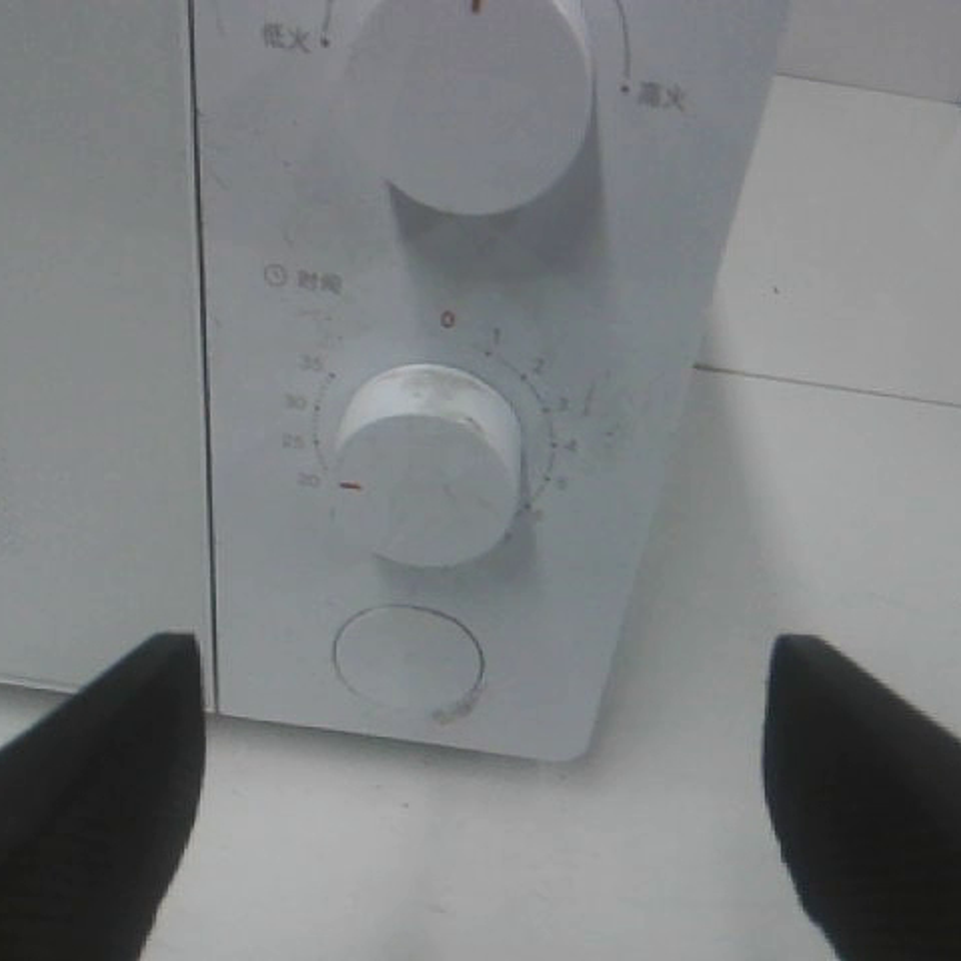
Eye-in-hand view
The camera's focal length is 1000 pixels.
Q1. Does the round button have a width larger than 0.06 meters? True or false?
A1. false

